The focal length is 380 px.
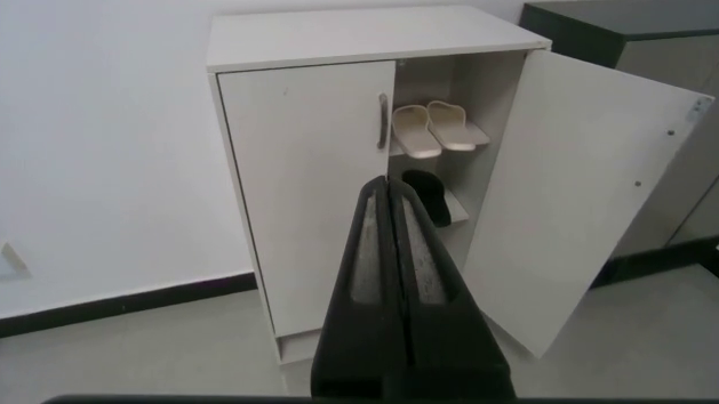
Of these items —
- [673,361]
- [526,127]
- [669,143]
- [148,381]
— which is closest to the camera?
[669,143]

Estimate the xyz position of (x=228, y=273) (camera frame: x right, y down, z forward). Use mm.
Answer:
(-406, 220, 1138)

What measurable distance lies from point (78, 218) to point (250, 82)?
27.25 inches

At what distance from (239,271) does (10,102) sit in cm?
66.8

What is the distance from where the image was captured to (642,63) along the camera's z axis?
706 mm

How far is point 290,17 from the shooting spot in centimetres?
70.7

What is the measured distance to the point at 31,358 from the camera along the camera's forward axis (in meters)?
1.009

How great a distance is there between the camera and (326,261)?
79.2cm

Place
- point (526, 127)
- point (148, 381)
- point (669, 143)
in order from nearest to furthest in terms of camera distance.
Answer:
point (669, 143), point (526, 127), point (148, 381)

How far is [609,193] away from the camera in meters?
0.624

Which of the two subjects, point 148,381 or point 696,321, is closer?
point 148,381

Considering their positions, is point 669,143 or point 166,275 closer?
point 669,143

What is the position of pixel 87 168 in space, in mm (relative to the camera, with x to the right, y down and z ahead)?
(-615, -76, 828)

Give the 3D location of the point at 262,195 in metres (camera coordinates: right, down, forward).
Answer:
(-0.166, -0.011, 0.630)

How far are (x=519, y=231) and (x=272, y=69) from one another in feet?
1.954

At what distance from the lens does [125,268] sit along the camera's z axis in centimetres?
102.1

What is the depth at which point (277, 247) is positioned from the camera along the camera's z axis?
716 millimetres

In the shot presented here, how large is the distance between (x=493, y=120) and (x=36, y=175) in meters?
1.002

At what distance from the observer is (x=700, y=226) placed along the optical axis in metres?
1.263

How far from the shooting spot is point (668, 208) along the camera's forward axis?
3.637 feet

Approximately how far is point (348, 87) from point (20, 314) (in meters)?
1.144

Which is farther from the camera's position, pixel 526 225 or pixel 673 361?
pixel 673 361

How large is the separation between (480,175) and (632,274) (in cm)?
92.6
